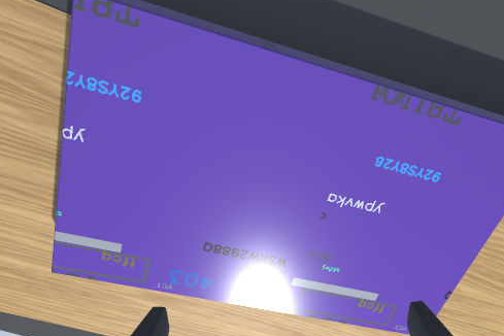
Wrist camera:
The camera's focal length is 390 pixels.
(1) how much do we shift the wrist sideways to center the fingers on pixel (392, 57)
Tell me briefly.
Solution: Just about 5.5 cm to the right.
(2) Find the depth of the box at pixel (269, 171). Tell me briefly.
Solution: Approximately 19.7 cm.
(3) Along the approach vector, what's the offset from the TCP to pixel (147, 45)? Tell me briefly.
Solution: Estimated 8.2 cm.
(4) As the gripper's camera sees it, which way, up or down, to aim at pixel (147, 45)? Answer in a sentence.
Solution: Shift up.
(5) is the gripper right of pixel (147, 45)
(Y/N)
Solution: Y
(6) Which way should you move, and how far in each direction, so you point directly at the box? Answer in a sentence.
Solution: You'd go 0.8 cm to the left and 0.7 cm up.
(7) What is the projected distance from the fingertips to pixel (392, 57) along the approach direction? Tell me briefly.
Solution: About 10.9 cm along the axis.
